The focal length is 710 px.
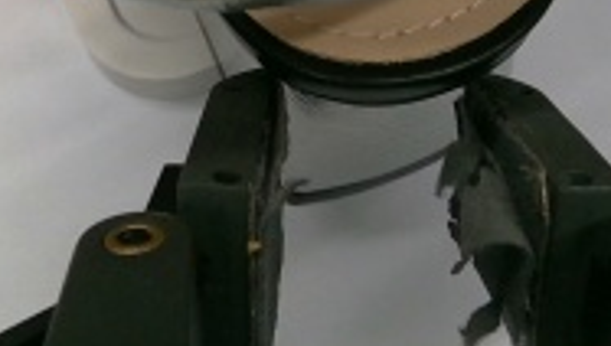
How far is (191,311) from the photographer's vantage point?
2.52 inches

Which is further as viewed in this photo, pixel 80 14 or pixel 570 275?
pixel 80 14

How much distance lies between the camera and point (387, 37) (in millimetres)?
85

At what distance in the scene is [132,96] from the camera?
163 mm

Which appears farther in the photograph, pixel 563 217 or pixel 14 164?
pixel 14 164

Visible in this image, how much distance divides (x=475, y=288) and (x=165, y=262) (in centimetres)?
9.8

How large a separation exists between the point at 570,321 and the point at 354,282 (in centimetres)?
7.5

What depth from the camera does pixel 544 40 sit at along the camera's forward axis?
16.5cm

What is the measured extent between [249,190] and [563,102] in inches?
4.29

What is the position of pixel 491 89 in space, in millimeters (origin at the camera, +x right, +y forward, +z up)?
(25, 96, 11)

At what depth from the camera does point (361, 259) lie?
15.4 cm

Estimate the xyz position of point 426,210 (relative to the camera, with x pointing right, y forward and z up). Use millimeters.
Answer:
(26, 156, -8)

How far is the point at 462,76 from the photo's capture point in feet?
0.28

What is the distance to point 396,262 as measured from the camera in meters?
0.15

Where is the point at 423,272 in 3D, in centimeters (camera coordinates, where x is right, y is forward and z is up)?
(2.5, 15.3, -2.1)

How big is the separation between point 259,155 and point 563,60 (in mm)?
107

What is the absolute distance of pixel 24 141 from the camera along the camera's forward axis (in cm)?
16.0

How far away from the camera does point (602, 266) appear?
0.08 metres

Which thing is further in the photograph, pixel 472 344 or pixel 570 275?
pixel 472 344
